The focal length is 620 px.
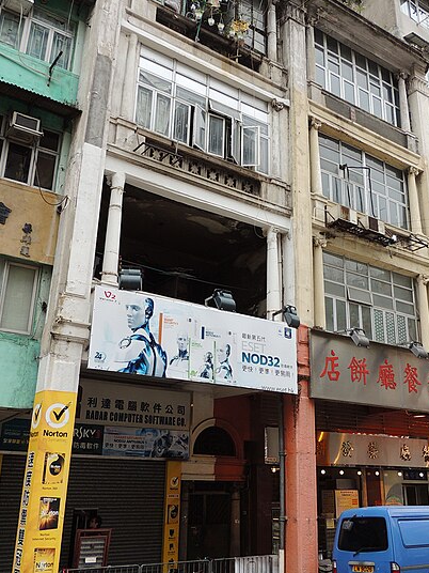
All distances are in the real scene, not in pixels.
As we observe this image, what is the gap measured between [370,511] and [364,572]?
3.83ft

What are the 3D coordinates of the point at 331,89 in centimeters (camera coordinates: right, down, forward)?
(361, -610, 1888)

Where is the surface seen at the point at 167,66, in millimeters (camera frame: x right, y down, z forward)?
(-1183, -5467, 15389)

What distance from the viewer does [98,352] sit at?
38.7ft

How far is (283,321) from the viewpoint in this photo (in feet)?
49.7

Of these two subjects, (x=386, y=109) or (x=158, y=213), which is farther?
(x=386, y=109)

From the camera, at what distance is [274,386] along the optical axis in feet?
46.4

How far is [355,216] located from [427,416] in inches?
275

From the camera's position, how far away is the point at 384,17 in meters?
23.8

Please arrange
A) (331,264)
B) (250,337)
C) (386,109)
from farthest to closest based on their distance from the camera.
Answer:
(386,109) > (331,264) > (250,337)

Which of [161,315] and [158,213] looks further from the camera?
[158,213]

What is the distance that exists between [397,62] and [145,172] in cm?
1171

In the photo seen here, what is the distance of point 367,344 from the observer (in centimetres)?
1555

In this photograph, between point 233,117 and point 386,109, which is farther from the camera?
point 386,109

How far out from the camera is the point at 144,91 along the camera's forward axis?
14816 mm

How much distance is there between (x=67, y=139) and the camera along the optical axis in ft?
45.7

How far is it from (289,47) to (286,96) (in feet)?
5.50

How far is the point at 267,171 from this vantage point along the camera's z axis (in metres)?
16.5

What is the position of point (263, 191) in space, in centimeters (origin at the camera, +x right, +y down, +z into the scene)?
(126, -246, 1607)

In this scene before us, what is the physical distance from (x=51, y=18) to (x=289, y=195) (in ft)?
23.6

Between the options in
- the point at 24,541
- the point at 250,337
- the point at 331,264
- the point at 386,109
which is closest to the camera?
the point at 24,541

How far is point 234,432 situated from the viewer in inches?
706

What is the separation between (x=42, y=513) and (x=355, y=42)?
1659cm
